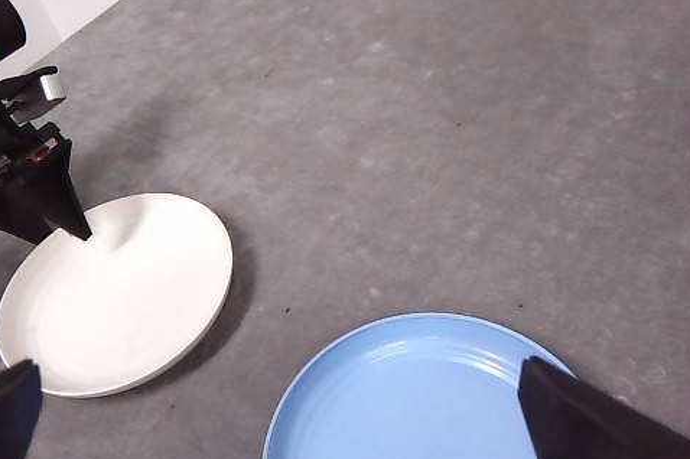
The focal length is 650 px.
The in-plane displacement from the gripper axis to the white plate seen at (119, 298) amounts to 5 inches left and 7 inches down.
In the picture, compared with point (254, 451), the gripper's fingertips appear higher.
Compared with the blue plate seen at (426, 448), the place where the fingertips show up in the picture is higher.
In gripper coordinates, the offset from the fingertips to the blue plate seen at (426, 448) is 3 inches right, 8 inches down and 9 inches forward.
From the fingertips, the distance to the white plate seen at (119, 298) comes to 17 inches.
